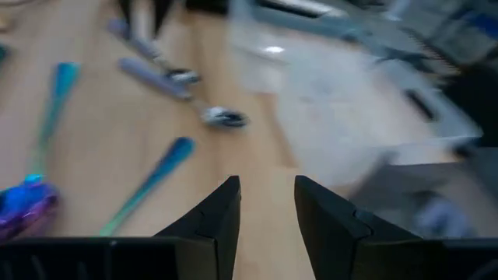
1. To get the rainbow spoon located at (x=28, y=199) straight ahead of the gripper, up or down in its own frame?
Shift down.
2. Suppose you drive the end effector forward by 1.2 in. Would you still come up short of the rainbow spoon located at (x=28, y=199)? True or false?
true
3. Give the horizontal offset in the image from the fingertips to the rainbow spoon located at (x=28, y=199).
From here, 0.157 m to the left.
